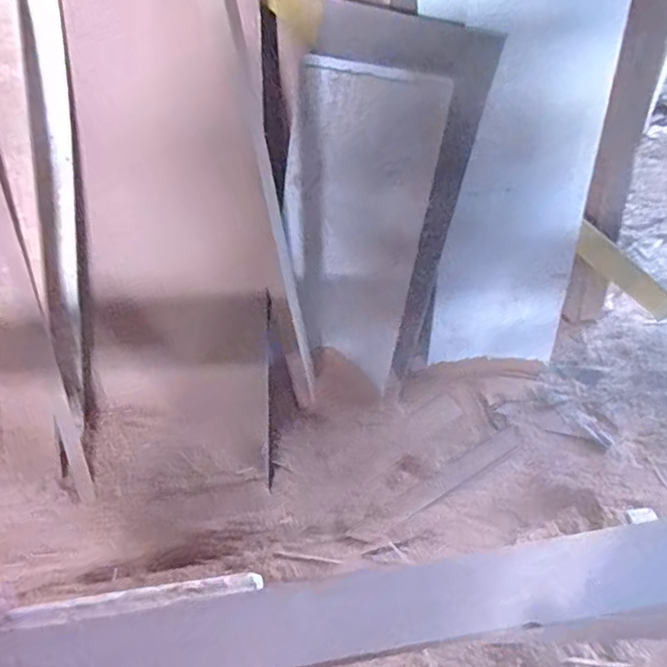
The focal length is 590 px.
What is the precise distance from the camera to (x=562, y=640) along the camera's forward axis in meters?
1.126

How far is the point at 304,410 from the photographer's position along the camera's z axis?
4.154 ft

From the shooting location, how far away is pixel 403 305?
1.274 m

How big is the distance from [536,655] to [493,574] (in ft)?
2.625

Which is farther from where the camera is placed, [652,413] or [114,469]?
[652,413]

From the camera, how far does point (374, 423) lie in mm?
1337

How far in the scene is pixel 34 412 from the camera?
3.884ft

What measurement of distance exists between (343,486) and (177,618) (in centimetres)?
83.9

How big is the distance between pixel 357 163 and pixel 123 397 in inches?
26.34

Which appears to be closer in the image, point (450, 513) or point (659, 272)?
point (450, 513)

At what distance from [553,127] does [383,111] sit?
34.1cm

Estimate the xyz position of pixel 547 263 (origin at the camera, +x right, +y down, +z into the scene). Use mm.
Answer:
(470, -155, 1295)

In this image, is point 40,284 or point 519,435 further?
point 519,435

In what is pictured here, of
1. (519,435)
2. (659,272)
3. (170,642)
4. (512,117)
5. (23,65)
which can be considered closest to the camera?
(170,642)

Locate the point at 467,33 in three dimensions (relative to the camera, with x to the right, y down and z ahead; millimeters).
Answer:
(245, -550, 1079)

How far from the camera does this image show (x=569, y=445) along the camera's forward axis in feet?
4.357

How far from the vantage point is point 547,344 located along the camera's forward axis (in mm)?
1359

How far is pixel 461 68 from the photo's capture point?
1.102 metres

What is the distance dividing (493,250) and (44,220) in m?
0.921

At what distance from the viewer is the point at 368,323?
4.259ft

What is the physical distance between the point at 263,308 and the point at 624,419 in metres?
0.874

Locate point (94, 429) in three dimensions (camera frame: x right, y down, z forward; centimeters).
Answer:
(-48.6, 19.5, 119.4)

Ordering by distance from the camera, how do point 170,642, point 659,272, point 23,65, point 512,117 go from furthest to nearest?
point 659,272, point 512,117, point 23,65, point 170,642
